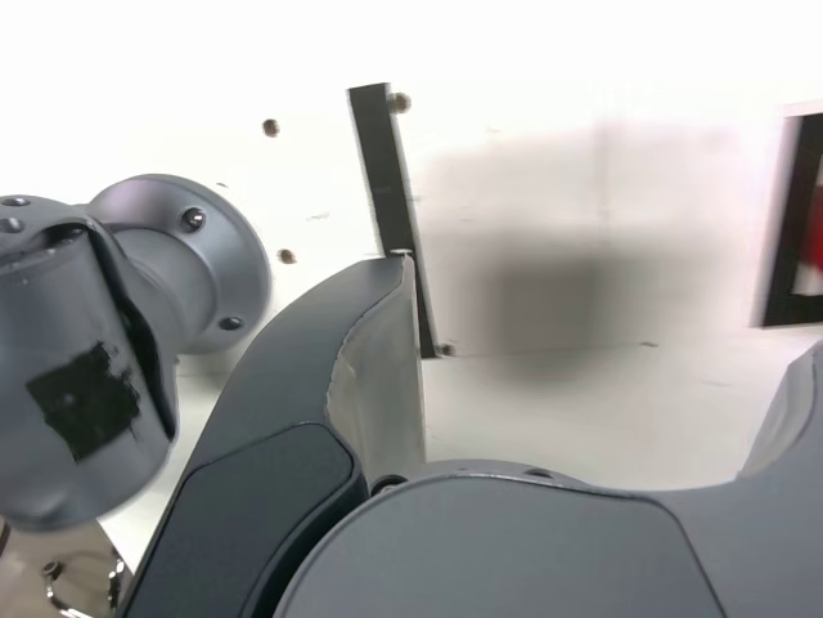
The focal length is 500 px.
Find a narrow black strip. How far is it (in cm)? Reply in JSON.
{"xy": [381, 151], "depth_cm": 24.0}
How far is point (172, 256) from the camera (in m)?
0.243
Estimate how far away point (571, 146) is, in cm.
22.9
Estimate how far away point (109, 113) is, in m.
0.247
